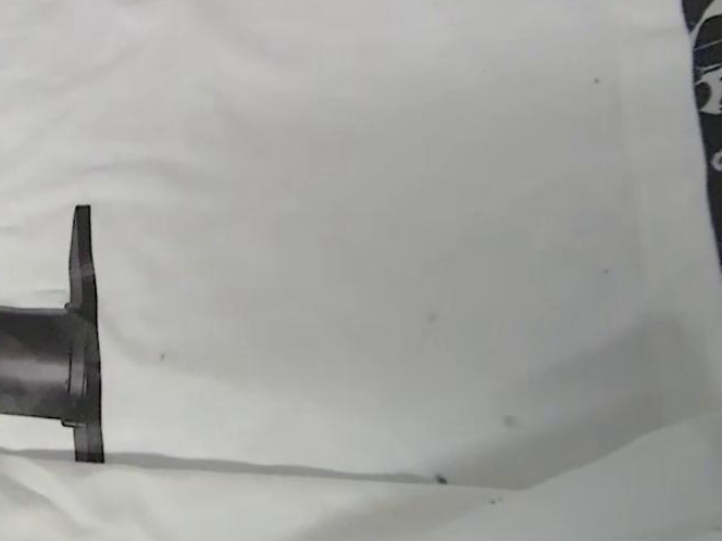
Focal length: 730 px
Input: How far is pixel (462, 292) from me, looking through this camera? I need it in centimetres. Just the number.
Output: 27.9
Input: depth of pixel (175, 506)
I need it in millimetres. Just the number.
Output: 257
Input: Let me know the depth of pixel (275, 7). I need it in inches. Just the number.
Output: 11.6
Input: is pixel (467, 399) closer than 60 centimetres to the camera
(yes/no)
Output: Yes
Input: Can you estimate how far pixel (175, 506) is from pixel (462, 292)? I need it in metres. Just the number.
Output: 0.119
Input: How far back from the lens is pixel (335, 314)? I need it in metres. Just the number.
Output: 0.273
